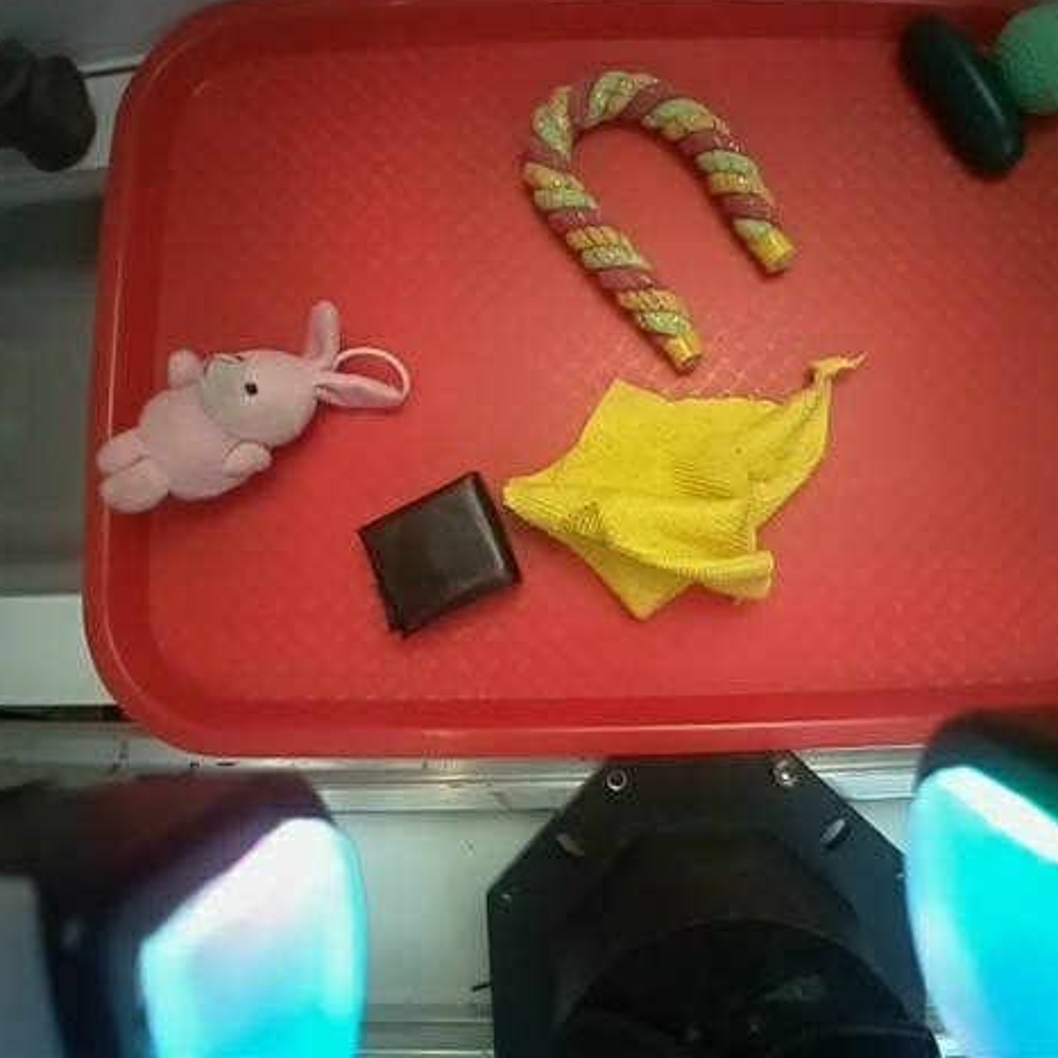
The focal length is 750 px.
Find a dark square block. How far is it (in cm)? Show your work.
Position in the image: (438, 556)
Edge pixels: (376, 585), (501, 524)
Size in the image = √((501 − 376)² + (585 − 524)²) = 139 px
Physical size ≈ 4.7 cm
Depth = focal length × physical size ÷ size in the image = 750 × 4.7 ÷ 139 = 25.4 cm
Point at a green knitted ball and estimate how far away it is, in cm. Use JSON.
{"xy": [1045, 55], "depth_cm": 27.2}
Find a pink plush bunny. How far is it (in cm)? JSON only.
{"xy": [234, 408], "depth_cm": 24.7}
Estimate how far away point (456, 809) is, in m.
0.272
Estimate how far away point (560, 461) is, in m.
0.274
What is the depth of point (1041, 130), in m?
0.300
